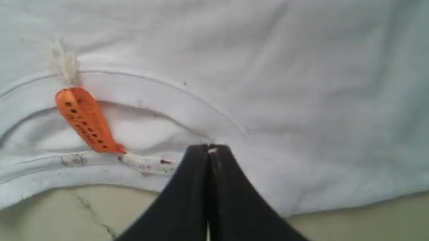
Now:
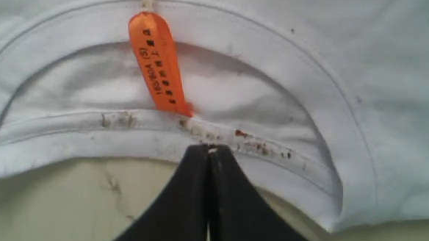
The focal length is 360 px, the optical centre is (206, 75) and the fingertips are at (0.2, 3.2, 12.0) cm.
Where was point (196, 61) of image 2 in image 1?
[121, 112]
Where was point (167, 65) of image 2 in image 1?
[92, 122]
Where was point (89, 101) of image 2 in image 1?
[49, 148]
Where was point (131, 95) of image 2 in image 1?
[77, 142]
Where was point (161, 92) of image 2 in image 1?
[94, 142]
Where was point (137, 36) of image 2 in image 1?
[63, 106]
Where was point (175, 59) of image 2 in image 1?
[100, 114]
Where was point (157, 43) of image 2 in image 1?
[78, 110]
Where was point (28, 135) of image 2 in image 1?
[13, 176]
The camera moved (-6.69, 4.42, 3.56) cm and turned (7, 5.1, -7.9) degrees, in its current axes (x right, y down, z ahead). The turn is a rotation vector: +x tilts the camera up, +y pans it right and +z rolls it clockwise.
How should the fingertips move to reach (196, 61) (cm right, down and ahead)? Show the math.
Match in image 1: (121, 112)
Lens distortion: small
Corrected for the turn = (121, 112) rotated by (-7, -5.1, 7.9) degrees = (77, 144)
Parallax in x = 77 - 196 = -119 px
Pixels from centre = 77 - 206 = -129 px
Depth = (focal length * move right - pixels from centre * move ahead) / parallax = (360 * (-6.69) - (-129) * 3.56) / (-119) = (-2408.4 - (-459.24)) / (-119) = -1949.16 / (-119) = 16.4 cm
Right of the camera = (x - centre x) * depth / focal length = (196 - 206) * 16.4 / 360 = -0.5 cm
Down from the camera = (y - centre y) * depth / focal length = (61 - 75) * 16.4 / 360 = -0.6 cm
From the fingertips = (right, down, depth) - fingertips = (-0.5, -0.6, 16.4) - (0.2, 3.2, 12.0) = (-0.7, -3.8, 4.4) cm
Between the fingers? no
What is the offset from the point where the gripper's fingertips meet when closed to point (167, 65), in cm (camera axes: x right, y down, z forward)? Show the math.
Match in image 1: (92, 122)
Lens distortion: small
Corrected for the turn = (92, 122) rotated by (-7, -5.1, 7.9) degrees = (44, 150)
Parallax in x = 44 - 167 = -123 px
Pixels from centre = 44 - 206 = -162 px
Depth = (focal length * move right - pixels from centre * move ahead) / parallax = (360 * (-6.69) - (-162) * 3.56) / (-123) = (-2408.4 - (-576.72)) / (-123) = -1831.68 / (-123) = 14.9 cm
Right of the camera = (x - centre x) * depth / focal length = (167 - 206) * 14.9 / 360 = -1.6 cm
Down from the camera = (y - centre y) * depth / focal length = (65 - 75) * 14.9 / 360 = -0.4 cm
From the fingertips = (right, down, depth) - fingertips = (-1.6, -0.4, 14.9) - (0.2, 3.2, 12.0) = (-1.8, -3.6, 2.9) cm
Between the fingers? no
